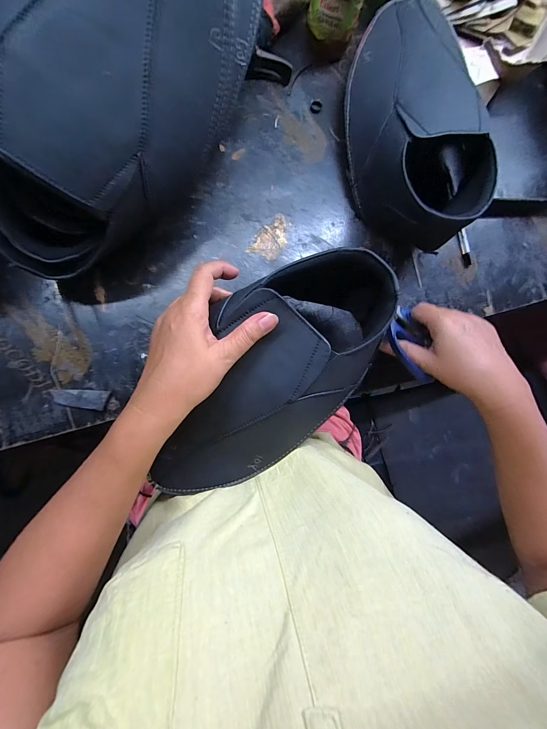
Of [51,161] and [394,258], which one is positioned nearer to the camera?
[51,161]

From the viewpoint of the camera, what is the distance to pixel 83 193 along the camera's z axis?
246mm

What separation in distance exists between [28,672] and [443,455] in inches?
25.77

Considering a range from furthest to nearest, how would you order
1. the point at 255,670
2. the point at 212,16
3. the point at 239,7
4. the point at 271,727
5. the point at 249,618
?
the point at 239,7
the point at 212,16
the point at 249,618
the point at 255,670
the point at 271,727

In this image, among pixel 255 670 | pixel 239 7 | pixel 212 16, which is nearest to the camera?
pixel 255 670

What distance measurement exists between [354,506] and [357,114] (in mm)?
432

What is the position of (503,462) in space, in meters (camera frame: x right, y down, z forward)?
(0.238, 0.101, 0.311)

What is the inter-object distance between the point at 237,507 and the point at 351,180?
1.300 ft

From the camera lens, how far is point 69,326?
13.09 inches

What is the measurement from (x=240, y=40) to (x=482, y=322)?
34.9 cm

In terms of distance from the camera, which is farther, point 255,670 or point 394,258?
point 394,258

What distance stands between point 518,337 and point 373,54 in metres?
0.671

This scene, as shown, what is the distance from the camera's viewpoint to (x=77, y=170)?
9.30 inches

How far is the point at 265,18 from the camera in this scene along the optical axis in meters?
0.354

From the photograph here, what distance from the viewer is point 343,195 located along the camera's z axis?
389mm

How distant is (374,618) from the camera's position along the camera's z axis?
0.565 feet

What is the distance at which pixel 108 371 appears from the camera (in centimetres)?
33.5

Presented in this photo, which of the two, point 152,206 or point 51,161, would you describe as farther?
point 152,206

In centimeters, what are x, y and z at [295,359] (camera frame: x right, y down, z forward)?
(2.0, -0.5, 28.0)

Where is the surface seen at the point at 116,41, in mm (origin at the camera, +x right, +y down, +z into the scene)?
(-109, -224, 209)

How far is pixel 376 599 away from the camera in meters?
0.180

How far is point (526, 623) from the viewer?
18.0cm

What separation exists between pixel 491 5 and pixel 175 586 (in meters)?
0.737
